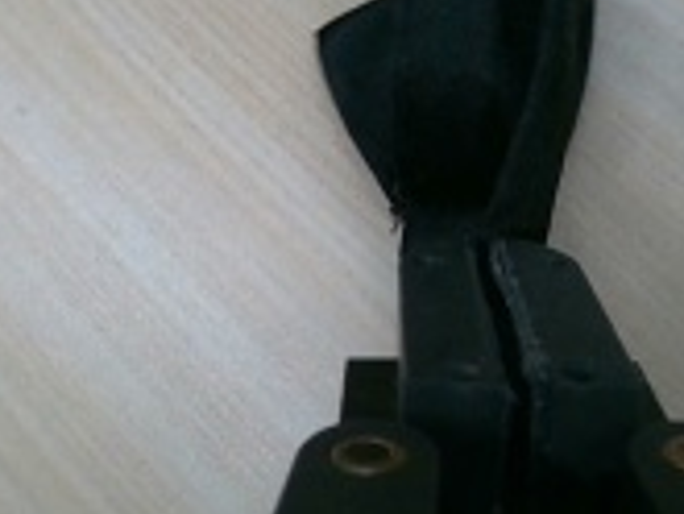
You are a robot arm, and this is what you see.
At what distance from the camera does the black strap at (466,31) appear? The depth of the black strap at (466,31) is 4.2 inches.
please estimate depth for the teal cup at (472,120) I can't find the teal cup in this picture.
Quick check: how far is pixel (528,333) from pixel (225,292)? Measured in 3D, the distance from pixel (528,333) to pixel (225,292) is 3.4 inches.
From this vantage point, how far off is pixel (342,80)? Seen from the camera, pixel (342,80) lies at a depth of 6.2 inches.
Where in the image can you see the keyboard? I don't see the keyboard anywhere in the frame.
